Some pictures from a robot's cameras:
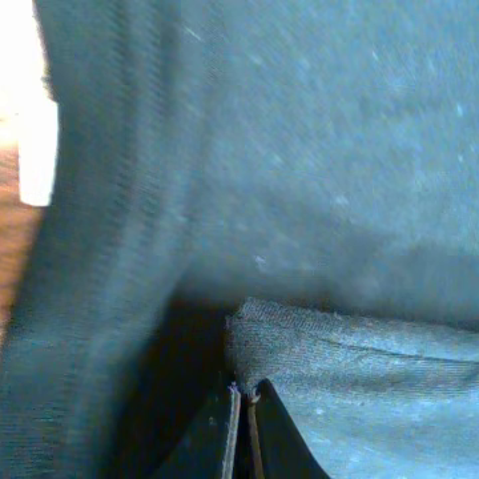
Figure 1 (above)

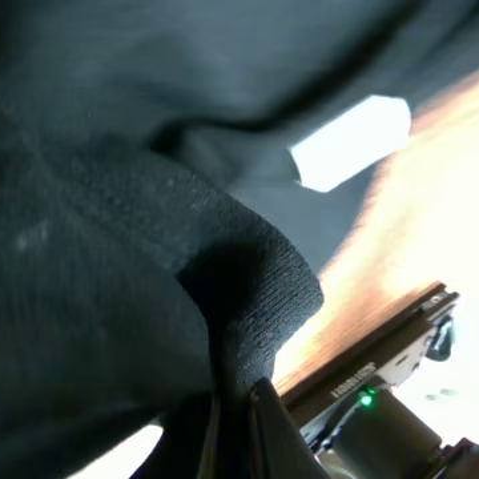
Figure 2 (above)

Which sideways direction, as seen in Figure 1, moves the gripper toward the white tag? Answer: left
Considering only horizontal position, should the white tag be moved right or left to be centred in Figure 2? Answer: left
